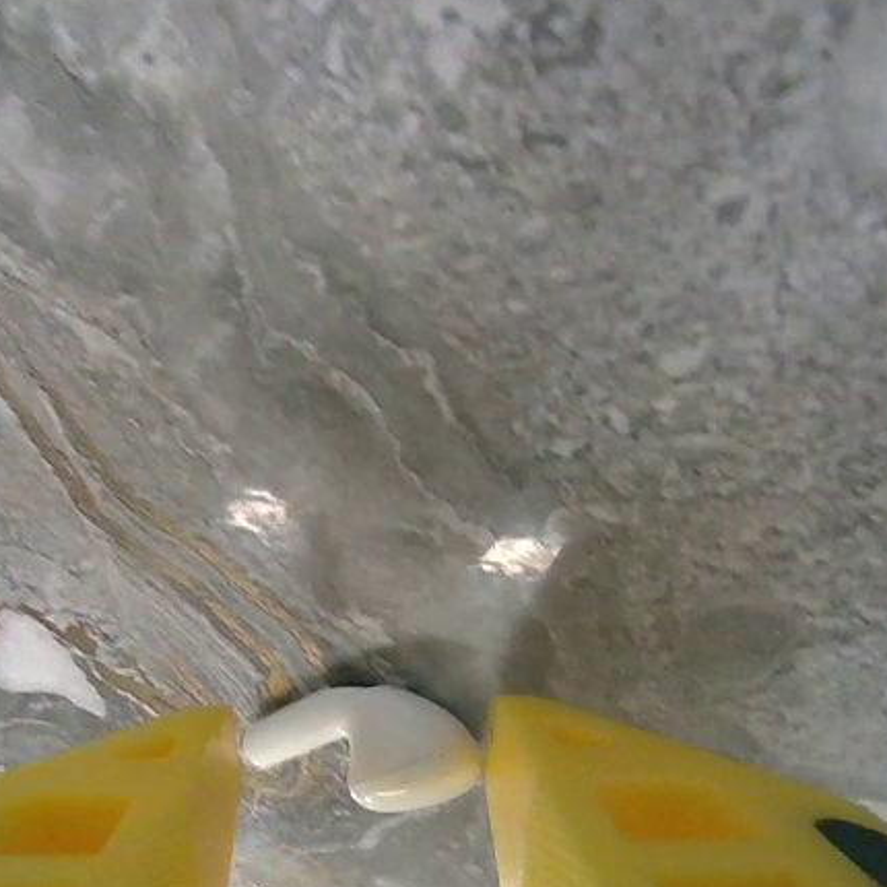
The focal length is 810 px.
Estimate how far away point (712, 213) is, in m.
0.066
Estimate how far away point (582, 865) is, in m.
0.059
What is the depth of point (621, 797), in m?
0.071
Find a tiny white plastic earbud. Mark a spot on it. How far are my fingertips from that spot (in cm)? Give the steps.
Where the fingertips would meet: pixel (363, 738), depth ≈ 9.4 cm
Tiny white plastic earbud: pixel (372, 743), depth ≈ 9.7 cm
Ahead = object depth - fingertip depth = 9.7 - 9.4 = 0.3 cm
Right of the fingertips ≈ 0.1 cm
Down from the fingertips ≈ 0.2 cm
Total distance = √(ahead² + right² + down²) = √(0.3² + 0.1² + 0.2²) = 0.4 cm
